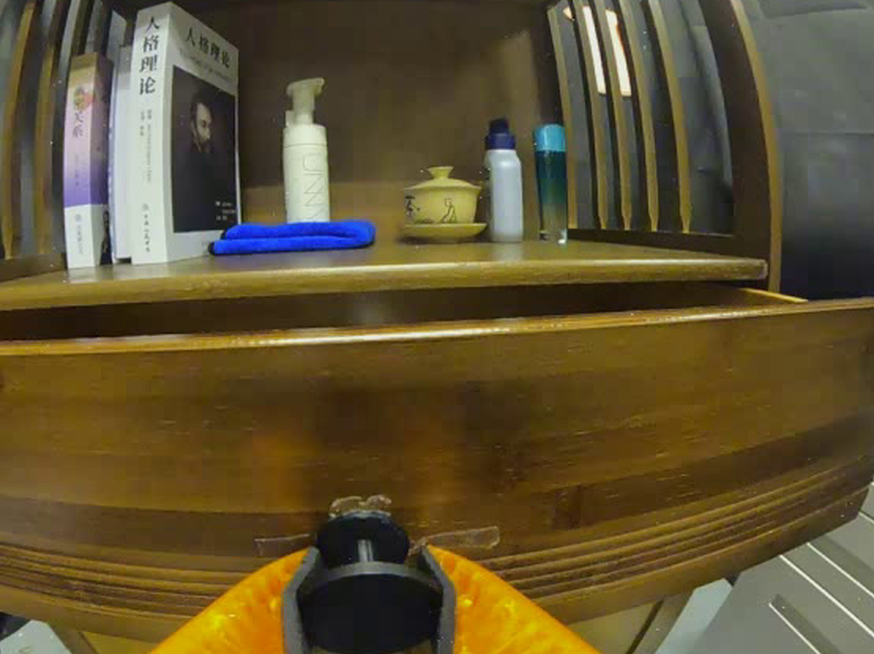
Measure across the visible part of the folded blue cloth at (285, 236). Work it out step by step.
Actual size: about 14.1 cm
Edges: (214, 241), (374, 232)
Size in the image = sqrt((374 - 214)^2 + (241 - 232)^2) = 160 px
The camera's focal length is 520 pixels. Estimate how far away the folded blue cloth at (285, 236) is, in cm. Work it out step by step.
Depth = focal length * actual size / size in the image = 520 * 14.1 / 160 = 45.8 cm
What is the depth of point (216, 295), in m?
0.252
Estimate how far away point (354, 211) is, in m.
0.586
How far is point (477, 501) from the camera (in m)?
0.144
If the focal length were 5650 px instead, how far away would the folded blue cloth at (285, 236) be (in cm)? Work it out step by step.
Depth = focal length * actual size / size in the image = 5650 * 14.1 / 160 = 497.9 cm
